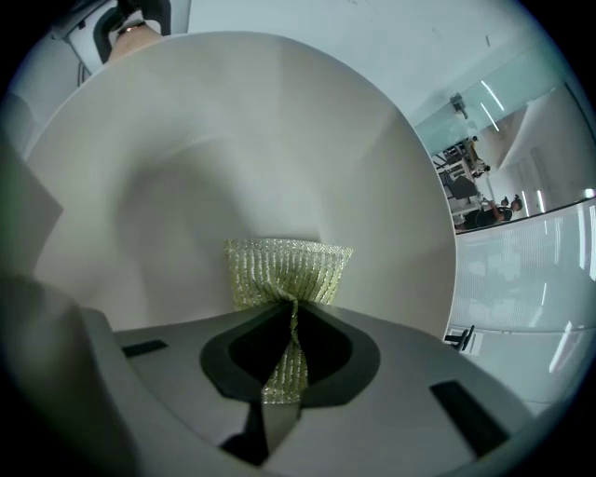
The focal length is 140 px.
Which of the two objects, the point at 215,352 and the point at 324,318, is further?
the point at 324,318

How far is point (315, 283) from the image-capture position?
11.2 centimetres

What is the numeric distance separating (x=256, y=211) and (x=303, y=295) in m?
0.080

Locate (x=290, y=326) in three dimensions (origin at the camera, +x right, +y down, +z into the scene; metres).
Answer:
(-0.005, 0.072, 0.098)

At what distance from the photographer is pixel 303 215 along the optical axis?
0.117 m

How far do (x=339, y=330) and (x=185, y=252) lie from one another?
5.08 inches

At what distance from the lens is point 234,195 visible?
0.358 feet

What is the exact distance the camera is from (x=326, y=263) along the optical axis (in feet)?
0.372

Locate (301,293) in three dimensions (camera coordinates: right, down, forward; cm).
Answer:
(0.4, 4.9, 11.0)

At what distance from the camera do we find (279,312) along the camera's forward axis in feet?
0.300

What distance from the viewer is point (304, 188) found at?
11.8cm

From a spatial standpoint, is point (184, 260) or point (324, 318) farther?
point (184, 260)

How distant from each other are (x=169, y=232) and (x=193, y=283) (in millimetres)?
51

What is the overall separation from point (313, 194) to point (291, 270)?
0.220 ft

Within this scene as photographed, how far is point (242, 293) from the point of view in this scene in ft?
0.367

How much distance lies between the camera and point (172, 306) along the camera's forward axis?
3.87 inches

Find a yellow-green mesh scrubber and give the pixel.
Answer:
(287, 269)
